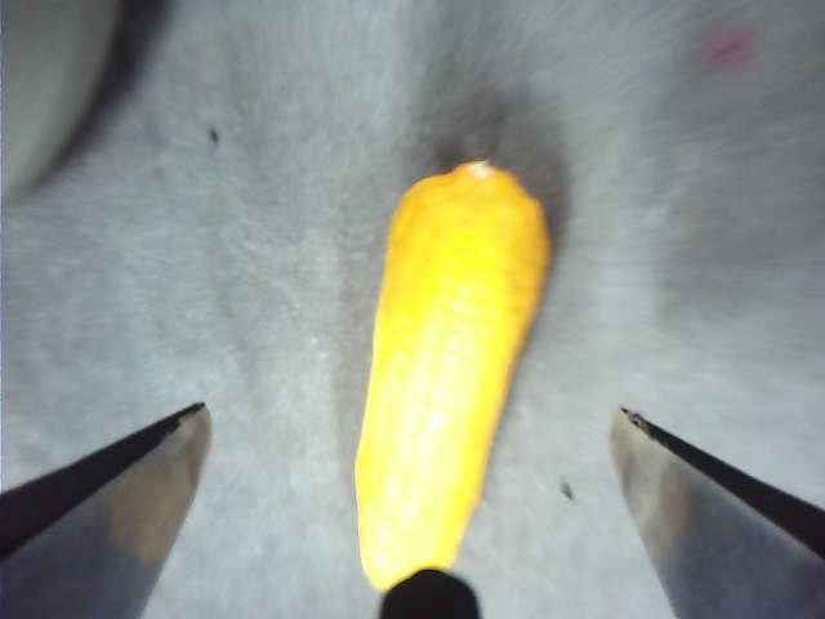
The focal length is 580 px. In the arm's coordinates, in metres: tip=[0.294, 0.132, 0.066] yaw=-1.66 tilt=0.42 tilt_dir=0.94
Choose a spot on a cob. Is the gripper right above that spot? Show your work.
Cob: at (445, 373)
Spot straight below the gripper: (457, 387)
Gap right in the image ≈ -0.003 m
Gap up in the image ≈ 0.004 m
Image right, in the arm's axes = (cos(yaw), sin(yaw)) = (cos(-1.66), sin(-1.66)) = (-0.089, -0.996)
Image up, in the arm's axes = (-sin(yaw), cos(yaw)) = (0.996, -0.089)
Move = gap right × image right + gap up × image up = -0.003 × (-0.089, -0.996) + 0.004 × (0.996, -0.089) = (0.004, 0.003) m
Target = tip + move = (0.294, 0.132) + (0.004, 0.003) = (0.298, 0.135) m
Length of the move = √(0.004² + 0.003²) = 0.005 m
Lined up (within 0.02 m)? 0.005 < 0.02, so yes
